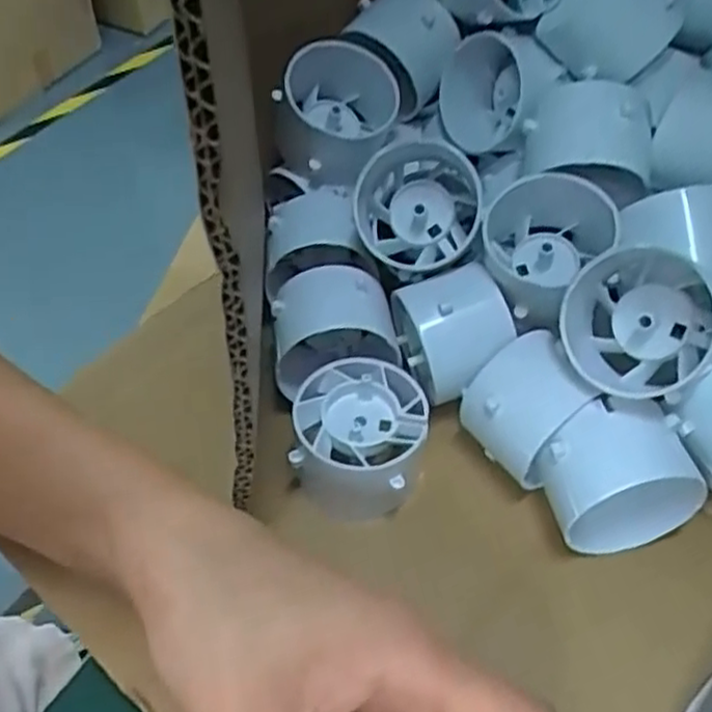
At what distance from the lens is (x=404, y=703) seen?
17.7 centimetres

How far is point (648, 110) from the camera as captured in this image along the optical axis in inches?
11.97

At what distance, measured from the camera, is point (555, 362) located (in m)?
0.268

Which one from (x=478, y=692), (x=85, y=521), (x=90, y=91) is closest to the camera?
(x=478, y=692)

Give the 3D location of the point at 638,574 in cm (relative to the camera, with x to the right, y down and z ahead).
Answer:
(10.1, 7.8, 27.0)

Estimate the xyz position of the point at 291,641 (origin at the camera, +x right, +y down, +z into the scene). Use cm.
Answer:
(-1.5, 6.8, 18.1)

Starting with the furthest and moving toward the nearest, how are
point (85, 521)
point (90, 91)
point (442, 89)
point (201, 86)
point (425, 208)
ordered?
1. point (90, 91)
2. point (442, 89)
3. point (425, 208)
4. point (85, 521)
5. point (201, 86)

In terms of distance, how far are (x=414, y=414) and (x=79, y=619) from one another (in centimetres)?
13.5

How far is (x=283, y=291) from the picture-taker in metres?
0.300

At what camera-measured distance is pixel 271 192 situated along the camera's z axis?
1.167 feet

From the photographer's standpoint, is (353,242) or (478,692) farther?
(353,242)

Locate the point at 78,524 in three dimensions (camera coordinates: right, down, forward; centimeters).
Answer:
(-8.0, 4.8, 21.7)

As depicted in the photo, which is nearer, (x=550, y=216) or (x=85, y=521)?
(x=85, y=521)

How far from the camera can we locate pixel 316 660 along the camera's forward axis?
17.8 centimetres

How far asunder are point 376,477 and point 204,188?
0.145m

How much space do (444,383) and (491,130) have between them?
131 mm

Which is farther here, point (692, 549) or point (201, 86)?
point (692, 549)

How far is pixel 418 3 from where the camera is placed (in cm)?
32.8

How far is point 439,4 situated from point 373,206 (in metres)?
0.093

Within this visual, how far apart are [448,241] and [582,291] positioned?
0.068m

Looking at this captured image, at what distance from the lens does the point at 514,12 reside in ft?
1.018

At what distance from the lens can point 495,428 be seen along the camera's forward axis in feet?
0.875

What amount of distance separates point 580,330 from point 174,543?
15.7 centimetres
